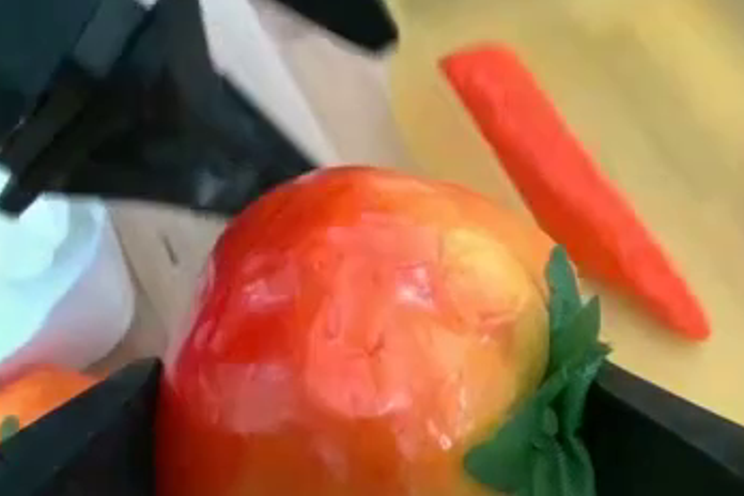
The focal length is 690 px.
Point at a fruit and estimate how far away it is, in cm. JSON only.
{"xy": [362, 351], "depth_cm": 8.1}
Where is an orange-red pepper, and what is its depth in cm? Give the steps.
Pixel: (584, 214)
Opposite edges: (462, 51), (669, 328)
Apparent size = √((669 - 462)² + (328 - 51)²) = 346 px
Real size ≈ 13.2 cm
Depth = focal length · real size / apparent size = 690 · 13.2 / 346 = 26.3 cm
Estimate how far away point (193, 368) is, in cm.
9.1
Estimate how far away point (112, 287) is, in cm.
22.3
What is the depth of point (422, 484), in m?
0.08
